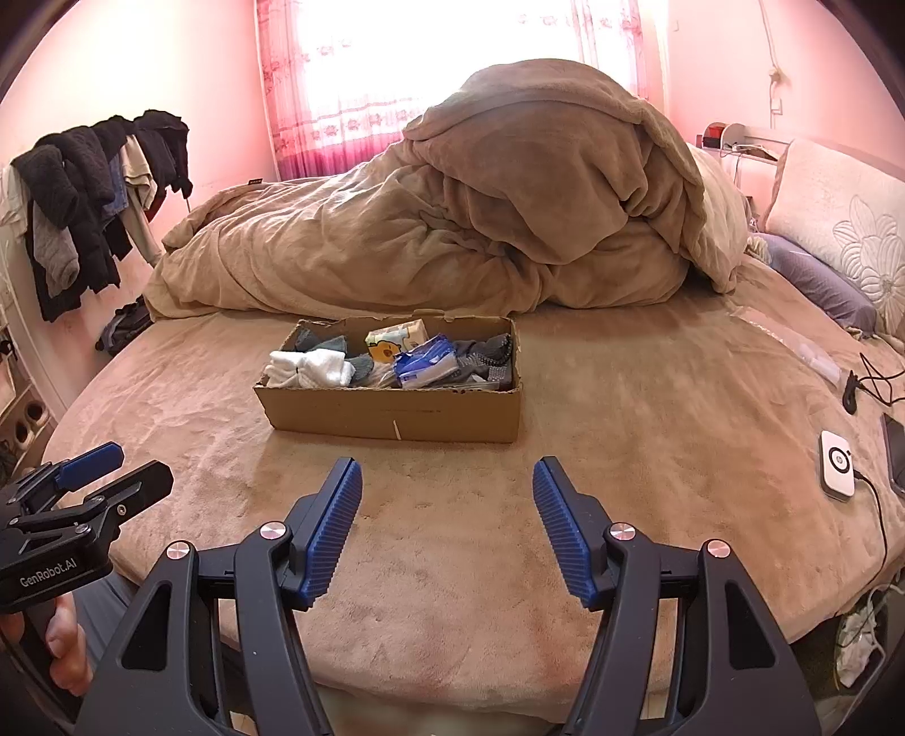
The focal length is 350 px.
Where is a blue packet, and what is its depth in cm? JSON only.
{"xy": [431, 361], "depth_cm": 30.6}
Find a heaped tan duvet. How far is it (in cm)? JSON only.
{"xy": [544, 182], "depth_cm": 34.5}
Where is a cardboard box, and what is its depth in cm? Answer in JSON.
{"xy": [438, 415], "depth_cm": 29.8}
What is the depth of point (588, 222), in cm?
38.4
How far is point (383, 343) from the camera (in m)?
0.369
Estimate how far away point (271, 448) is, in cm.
32.4
